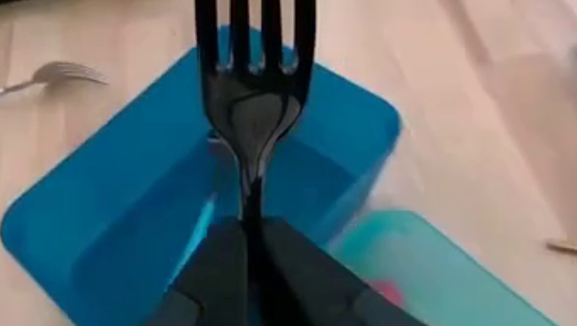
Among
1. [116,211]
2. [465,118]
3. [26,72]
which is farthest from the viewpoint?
[26,72]

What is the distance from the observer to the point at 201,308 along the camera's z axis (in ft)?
0.224

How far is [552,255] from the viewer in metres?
0.320

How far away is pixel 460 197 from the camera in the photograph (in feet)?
1.115

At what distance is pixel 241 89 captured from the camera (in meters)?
0.109

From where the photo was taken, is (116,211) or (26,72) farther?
(26,72)

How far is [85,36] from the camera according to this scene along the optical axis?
425 mm

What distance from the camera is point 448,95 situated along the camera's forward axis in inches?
14.99

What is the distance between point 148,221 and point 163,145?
49 millimetres

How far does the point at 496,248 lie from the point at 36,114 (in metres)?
0.314

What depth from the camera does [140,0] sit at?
446mm

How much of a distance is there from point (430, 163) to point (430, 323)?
99mm

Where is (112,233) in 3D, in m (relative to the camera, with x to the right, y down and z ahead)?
(-0.109, 0.044, 0.328)

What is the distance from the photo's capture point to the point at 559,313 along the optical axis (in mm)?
303

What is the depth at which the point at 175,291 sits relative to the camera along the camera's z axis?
0.238 feet

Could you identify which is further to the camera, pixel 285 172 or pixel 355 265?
pixel 285 172

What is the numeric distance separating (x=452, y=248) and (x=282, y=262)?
0.609 feet

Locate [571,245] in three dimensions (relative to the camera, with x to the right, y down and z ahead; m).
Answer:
(0.147, 0.044, 0.319)

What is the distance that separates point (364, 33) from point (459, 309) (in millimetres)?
214

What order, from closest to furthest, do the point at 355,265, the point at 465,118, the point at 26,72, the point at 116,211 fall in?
the point at 355,265 → the point at 116,211 → the point at 465,118 → the point at 26,72

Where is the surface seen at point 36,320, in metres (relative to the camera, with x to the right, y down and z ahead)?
(-0.146, 0.092, 0.299)

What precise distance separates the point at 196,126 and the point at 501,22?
0.748 ft

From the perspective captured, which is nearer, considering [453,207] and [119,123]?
[119,123]
